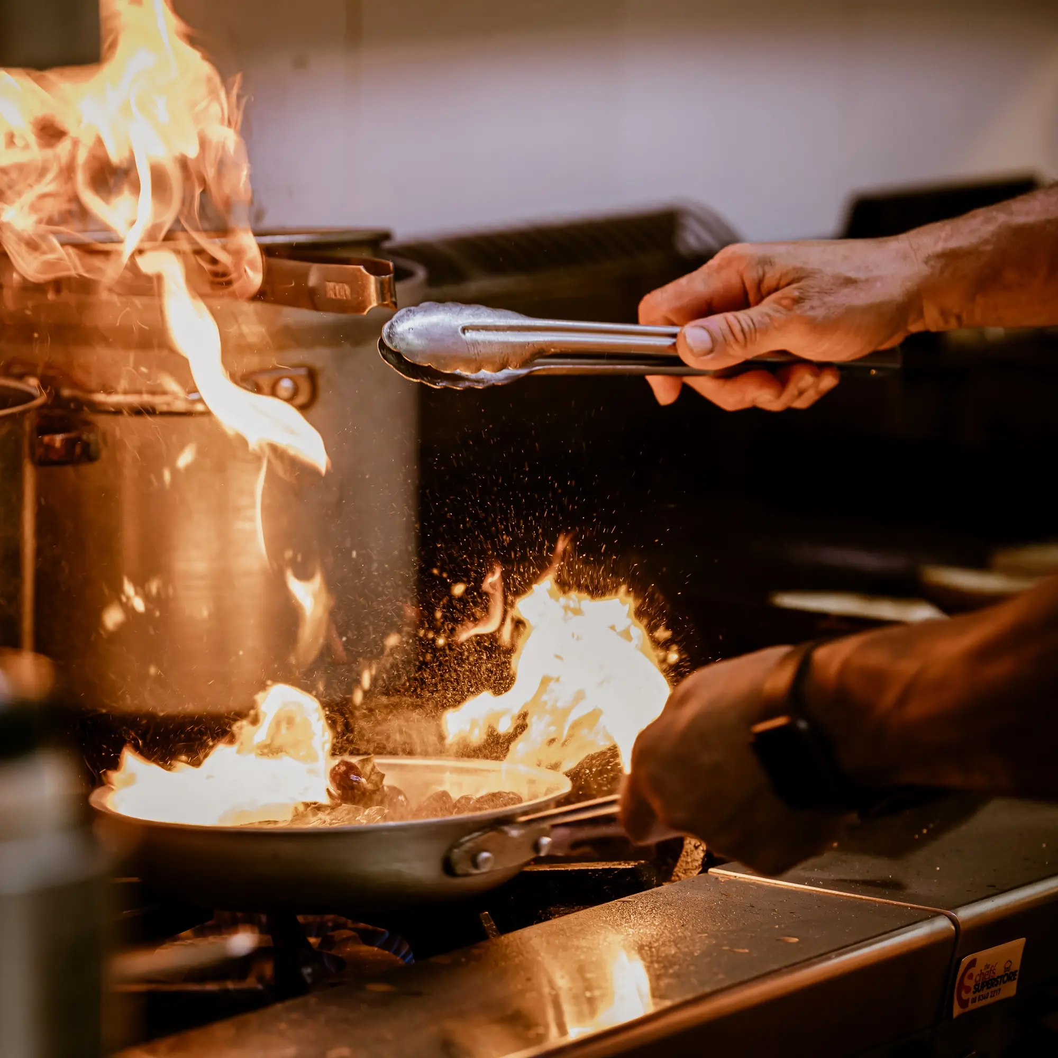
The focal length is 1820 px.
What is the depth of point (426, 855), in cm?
102.0
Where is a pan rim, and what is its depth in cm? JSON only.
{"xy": [392, 825], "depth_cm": 100.0}
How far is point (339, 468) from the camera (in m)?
1.406
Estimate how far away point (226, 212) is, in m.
1.463
